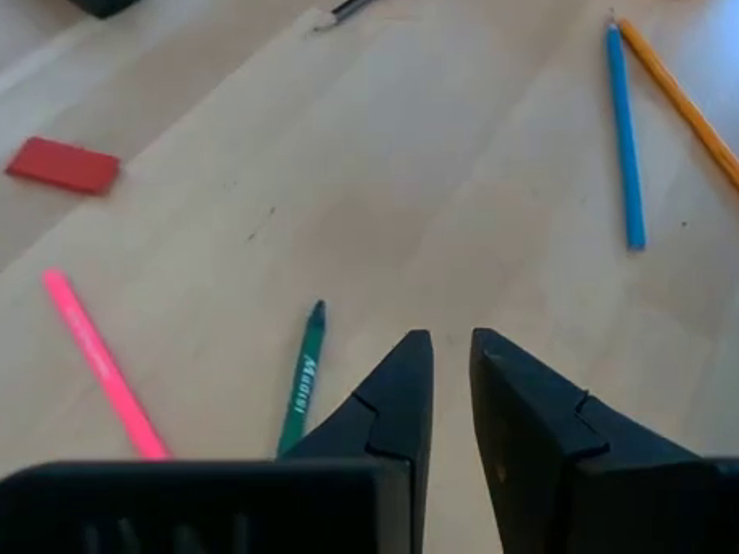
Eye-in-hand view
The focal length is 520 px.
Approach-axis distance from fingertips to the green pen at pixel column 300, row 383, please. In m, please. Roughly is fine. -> 0.08m
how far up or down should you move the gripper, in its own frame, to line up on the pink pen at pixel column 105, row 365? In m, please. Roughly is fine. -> down 0.05m
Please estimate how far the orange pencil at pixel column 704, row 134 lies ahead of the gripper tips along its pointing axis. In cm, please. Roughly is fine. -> 21cm
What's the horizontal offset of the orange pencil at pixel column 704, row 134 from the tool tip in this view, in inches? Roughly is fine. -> right 7in
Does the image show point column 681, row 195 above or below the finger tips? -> above
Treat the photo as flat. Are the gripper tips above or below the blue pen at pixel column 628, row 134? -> below
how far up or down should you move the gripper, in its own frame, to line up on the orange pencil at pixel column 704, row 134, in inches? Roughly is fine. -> up 1in
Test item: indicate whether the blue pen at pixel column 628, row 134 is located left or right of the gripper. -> right
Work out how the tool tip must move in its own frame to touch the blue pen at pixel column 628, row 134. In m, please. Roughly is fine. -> right 0.12m, up 0.03m, forward 0.21m
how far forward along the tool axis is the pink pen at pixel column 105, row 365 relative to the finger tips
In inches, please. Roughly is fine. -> 3in
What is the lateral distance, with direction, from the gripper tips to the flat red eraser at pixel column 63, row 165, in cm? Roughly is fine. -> left 17cm
